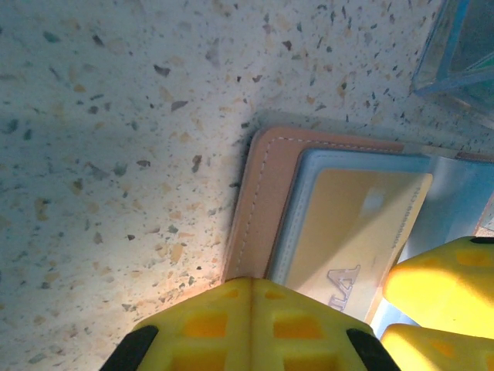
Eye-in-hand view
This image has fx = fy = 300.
Along the gripper's forward direction, how far do the fingertips have left to the tan-looking credit card at (348, 232)? -> ~0.5 in
Is the gripper's aim off the tan-looking credit card at (348, 232) by no more than 2 in? (Y/N) -> Y
